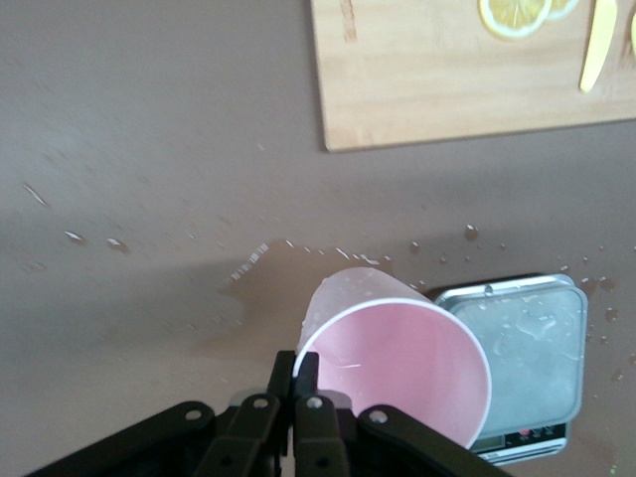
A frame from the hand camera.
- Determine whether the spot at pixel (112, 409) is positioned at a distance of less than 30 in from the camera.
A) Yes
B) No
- A
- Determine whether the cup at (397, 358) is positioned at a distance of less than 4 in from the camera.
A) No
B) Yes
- A
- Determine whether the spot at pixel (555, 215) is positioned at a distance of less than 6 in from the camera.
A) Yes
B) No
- B
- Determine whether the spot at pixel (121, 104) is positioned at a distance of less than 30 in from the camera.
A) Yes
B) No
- A
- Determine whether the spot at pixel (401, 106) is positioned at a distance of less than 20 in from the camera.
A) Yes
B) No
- A
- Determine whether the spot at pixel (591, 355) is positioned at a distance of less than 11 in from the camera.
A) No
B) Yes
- A
